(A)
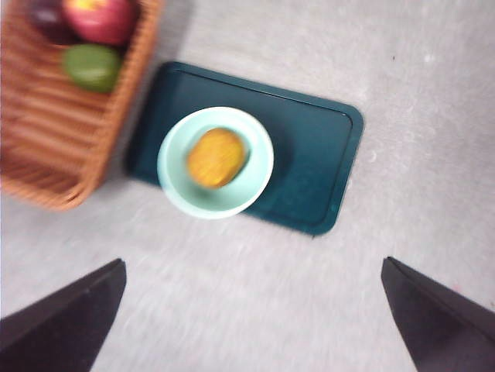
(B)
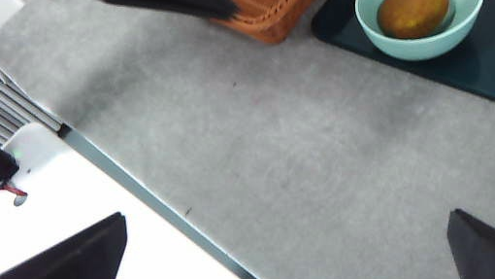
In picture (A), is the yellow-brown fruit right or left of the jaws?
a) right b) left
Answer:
b) left
